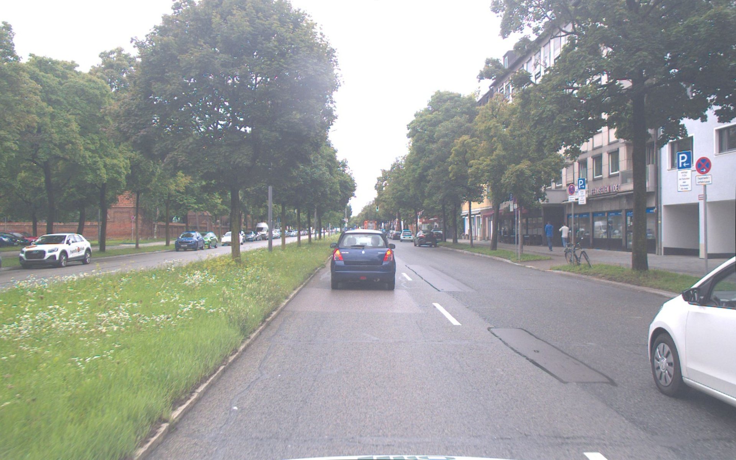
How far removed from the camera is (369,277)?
15.0 metres

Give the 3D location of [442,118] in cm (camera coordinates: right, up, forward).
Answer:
(584, 884, 5305)

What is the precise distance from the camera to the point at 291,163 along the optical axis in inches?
887

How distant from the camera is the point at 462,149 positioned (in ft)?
131

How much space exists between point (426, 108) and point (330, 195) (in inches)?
749

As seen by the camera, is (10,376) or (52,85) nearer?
(10,376)

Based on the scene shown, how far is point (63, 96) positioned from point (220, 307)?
28.5 meters

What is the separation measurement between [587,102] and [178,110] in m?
12.3

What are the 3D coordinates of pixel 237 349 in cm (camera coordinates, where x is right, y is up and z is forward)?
(-159, -136, 719)

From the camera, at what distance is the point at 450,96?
54.2m

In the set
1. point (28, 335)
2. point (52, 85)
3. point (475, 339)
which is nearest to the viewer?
point (28, 335)

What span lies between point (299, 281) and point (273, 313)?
5.48 meters

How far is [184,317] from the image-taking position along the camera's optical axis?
7.48m

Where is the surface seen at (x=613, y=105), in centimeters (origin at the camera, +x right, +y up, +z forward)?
(734, 352, 1896)

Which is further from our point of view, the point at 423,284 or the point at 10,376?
the point at 423,284

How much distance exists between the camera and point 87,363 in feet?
17.8

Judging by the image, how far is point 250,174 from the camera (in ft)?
67.4

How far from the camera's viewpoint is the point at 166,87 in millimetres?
17920

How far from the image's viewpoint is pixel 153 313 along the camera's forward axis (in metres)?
8.09

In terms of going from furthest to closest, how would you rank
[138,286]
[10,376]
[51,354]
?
1. [138,286]
2. [51,354]
3. [10,376]

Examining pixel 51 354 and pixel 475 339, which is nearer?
pixel 51 354

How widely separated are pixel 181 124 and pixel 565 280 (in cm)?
1382

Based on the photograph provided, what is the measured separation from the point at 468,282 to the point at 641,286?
4749 millimetres
